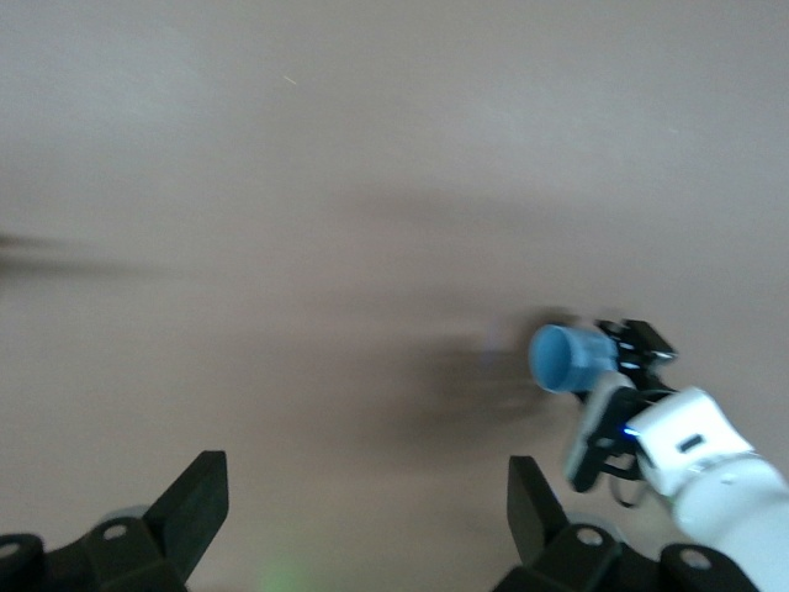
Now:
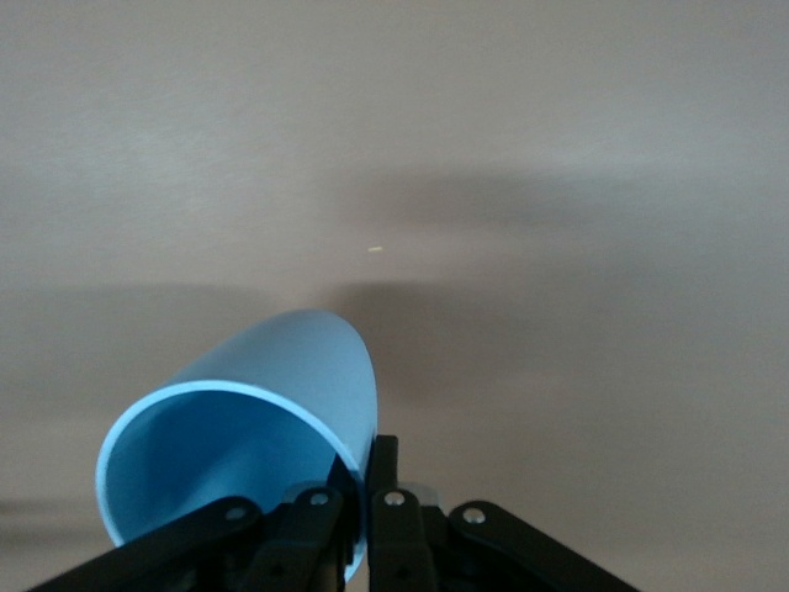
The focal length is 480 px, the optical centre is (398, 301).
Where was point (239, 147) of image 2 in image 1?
out of view
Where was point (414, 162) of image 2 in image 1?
[316, 26]
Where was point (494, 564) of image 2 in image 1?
on the gripper
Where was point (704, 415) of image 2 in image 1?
[496, 221]
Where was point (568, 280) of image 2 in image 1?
[411, 118]
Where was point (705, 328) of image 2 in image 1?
[496, 161]
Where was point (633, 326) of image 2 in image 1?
[451, 154]
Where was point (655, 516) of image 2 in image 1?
[466, 289]
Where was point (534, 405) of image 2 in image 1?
[389, 201]
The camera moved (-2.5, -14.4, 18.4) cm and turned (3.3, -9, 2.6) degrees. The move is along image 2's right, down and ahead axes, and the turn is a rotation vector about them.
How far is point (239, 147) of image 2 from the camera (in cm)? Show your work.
In image 1: out of view, so can't triangulate
Depth ≈ 25.8 cm
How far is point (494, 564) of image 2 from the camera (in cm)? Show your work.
In image 1: it moves with the camera, so can't triangulate
Depth ≈ 9.9 cm
